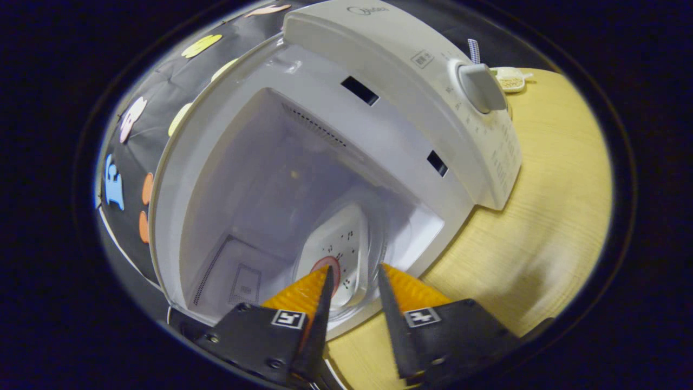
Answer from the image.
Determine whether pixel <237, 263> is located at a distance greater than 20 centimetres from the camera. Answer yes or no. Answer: Yes
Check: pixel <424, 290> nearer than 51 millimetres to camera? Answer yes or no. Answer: No
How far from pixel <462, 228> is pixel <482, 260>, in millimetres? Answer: Around 51 millimetres
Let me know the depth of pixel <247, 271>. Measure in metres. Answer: Around 0.312 metres
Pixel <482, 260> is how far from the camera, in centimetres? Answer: Around 12.0 centimetres
